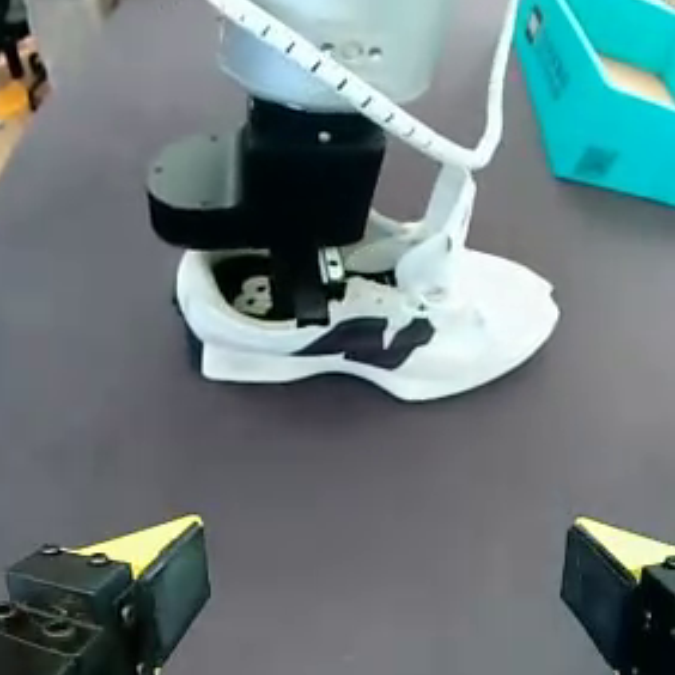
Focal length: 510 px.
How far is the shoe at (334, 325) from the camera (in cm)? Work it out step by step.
True size ≈ 27.6 cm
Endpoints: (190, 328), (557, 322)
Size in the image = √((557 − 190)² + (328 − 322)²) = 367 px
Depth = focal length × true size / size in the image = 510 × 27.6 / 367 = 38.4 cm
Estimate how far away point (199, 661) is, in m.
0.279
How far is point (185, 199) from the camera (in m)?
0.217
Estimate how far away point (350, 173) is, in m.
0.221
